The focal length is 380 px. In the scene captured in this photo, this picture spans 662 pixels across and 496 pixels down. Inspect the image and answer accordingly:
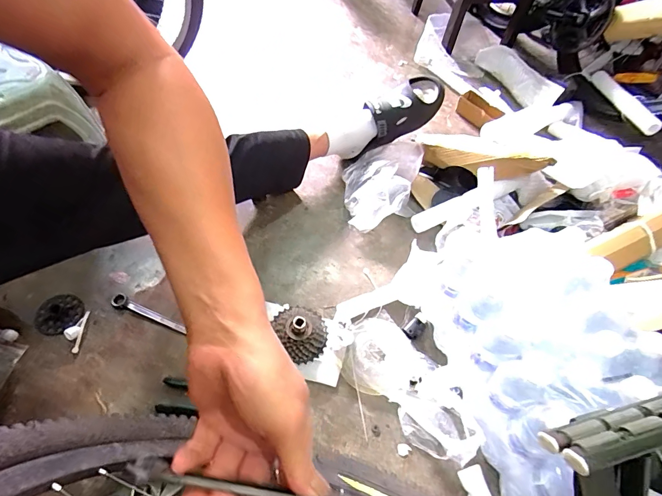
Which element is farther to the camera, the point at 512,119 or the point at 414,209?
the point at 512,119

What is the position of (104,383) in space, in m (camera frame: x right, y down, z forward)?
(-0.370, 0.222, 0.614)

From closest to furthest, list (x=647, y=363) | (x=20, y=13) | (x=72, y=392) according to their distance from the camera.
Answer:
1. (x=20, y=13)
2. (x=647, y=363)
3. (x=72, y=392)

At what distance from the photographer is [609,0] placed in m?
1.093

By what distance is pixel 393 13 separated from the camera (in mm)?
1448

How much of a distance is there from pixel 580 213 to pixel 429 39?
30.92 inches

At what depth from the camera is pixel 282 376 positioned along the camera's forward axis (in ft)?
0.837

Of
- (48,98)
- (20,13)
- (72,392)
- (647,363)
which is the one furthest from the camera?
(48,98)

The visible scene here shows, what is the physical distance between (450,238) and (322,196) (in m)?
0.307

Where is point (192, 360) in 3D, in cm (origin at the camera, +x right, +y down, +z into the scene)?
(-9.7, 7.9, 26.3)

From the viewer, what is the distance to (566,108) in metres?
1.110

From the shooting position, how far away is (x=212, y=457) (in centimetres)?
27.6

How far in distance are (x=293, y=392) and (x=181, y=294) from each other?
10.9 centimetres

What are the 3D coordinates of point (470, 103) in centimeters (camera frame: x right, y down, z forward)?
(40.9, -42.3, 110.1)

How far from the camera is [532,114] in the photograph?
106.1cm

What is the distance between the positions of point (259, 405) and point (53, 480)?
0.228 m

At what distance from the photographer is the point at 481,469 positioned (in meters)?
0.595

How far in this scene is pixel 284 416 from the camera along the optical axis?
0.244m

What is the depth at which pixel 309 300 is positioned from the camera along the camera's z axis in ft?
2.407

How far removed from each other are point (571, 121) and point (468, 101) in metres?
0.320

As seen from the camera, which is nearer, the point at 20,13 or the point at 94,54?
the point at 20,13

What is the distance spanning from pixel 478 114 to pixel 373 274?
0.620 meters

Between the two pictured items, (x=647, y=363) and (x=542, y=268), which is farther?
(x=542, y=268)
